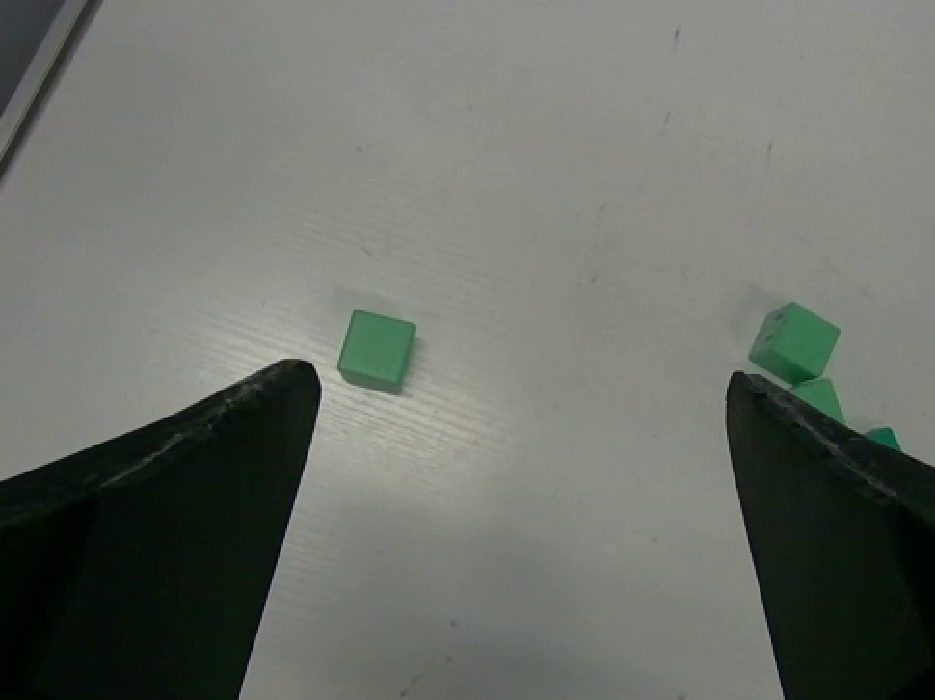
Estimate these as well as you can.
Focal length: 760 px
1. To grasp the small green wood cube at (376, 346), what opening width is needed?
Approx. 3.0 centimeters.
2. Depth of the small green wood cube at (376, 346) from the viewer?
Approx. 34.3 centimeters.
